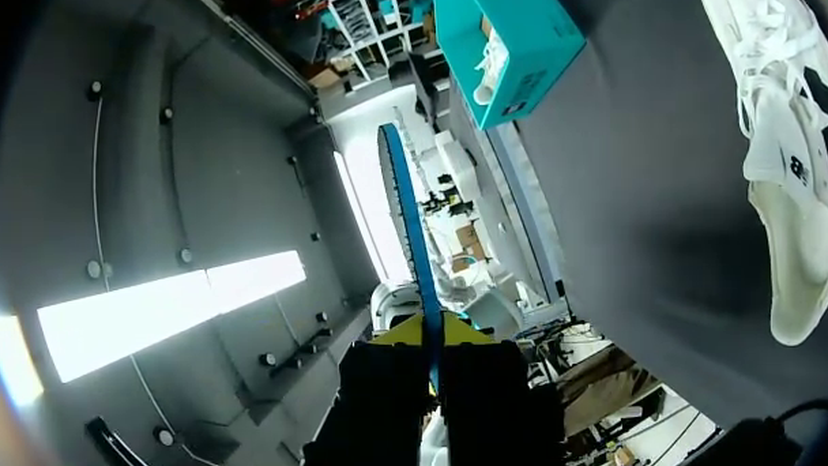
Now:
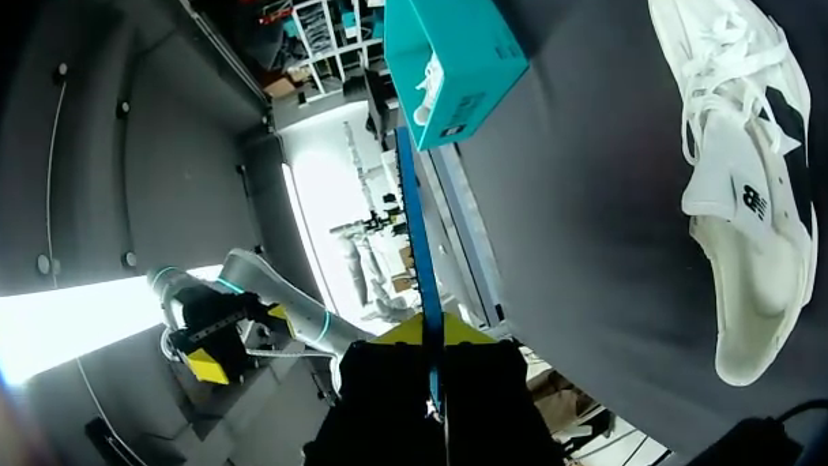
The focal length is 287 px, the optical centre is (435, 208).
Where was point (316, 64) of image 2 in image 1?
[359, 53]
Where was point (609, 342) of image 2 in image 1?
[670, 314]
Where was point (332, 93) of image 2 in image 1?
[378, 79]
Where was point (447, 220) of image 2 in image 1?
[506, 197]
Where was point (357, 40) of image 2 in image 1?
[397, 25]
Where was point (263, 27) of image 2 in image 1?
[300, 22]
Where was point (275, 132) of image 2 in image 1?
[324, 122]
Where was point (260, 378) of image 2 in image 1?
[318, 362]
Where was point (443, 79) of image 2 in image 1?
[508, 58]
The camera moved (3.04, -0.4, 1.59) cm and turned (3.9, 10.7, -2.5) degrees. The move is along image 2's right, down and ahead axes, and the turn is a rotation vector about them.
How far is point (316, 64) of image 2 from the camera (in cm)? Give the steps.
Same point in image 1: (359, 53)
Lens distortion: too large to triangulate
Estimated depth ≈ 377.3 cm
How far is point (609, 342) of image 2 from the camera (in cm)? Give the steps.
Same point in image 1: (670, 314)
Lens distortion: too large to triangulate
Estimated depth ≈ 37.5 cm
